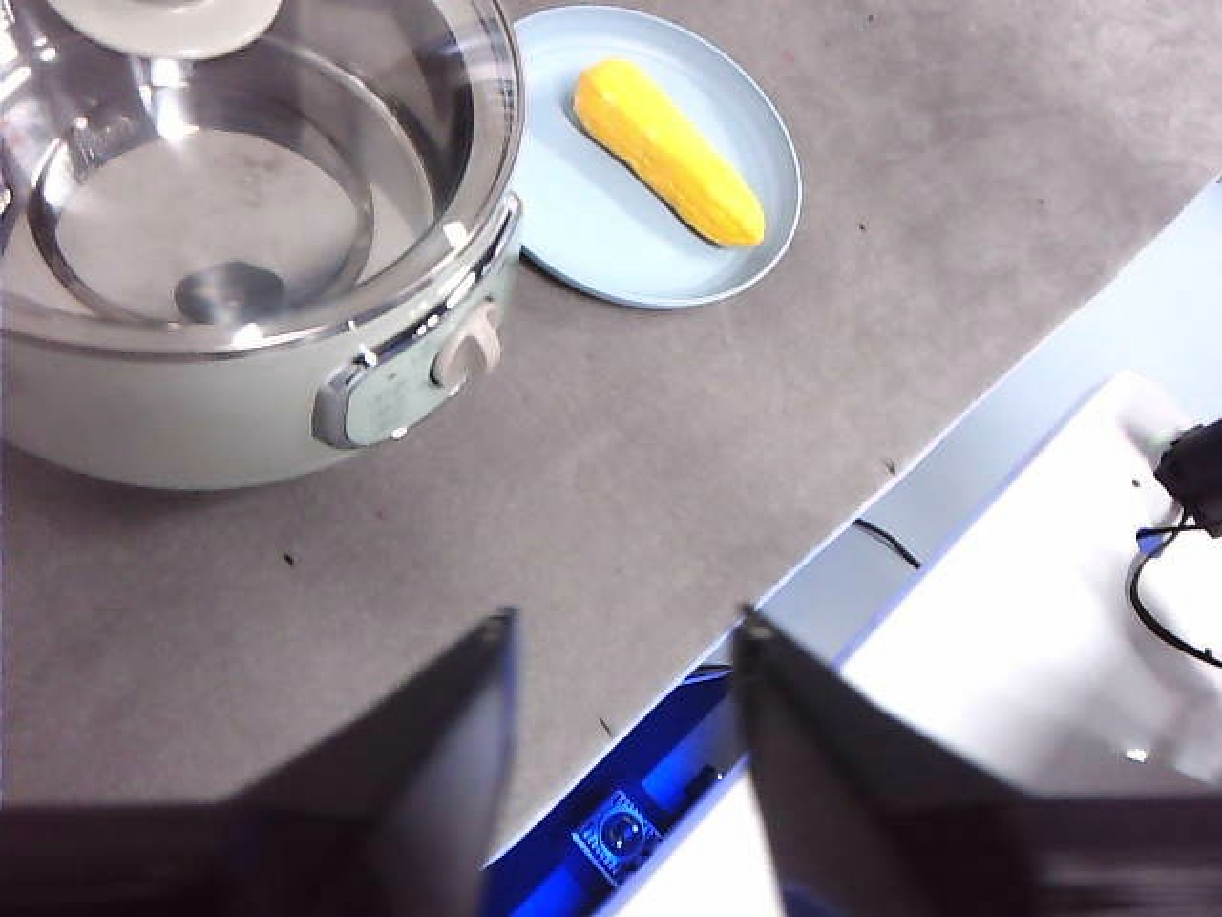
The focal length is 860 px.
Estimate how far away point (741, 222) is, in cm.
47.9
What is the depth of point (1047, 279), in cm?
56.1
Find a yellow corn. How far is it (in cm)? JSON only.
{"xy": [621, 106], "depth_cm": 47.4}
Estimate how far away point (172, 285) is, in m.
0.365
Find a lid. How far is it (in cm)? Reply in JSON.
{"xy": [260, 195], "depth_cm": 39.0}
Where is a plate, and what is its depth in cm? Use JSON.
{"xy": [600, 230], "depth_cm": 47.4}
